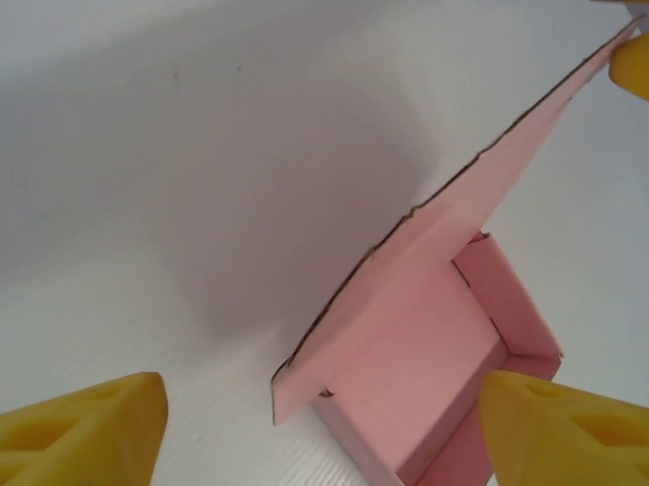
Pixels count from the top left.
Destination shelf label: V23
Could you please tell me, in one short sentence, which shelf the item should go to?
The item should go to shelf V23.

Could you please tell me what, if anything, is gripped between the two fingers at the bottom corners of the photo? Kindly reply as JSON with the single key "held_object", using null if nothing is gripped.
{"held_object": null}

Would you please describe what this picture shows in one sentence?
An open pink cardboard box with its lid raised sits on a white surface, with yellow gripper parts visible at the edges of the view.

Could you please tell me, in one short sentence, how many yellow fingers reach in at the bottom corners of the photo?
There are two yellow fingers at the bottom corners.

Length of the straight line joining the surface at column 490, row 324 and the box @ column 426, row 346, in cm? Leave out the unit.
6.4

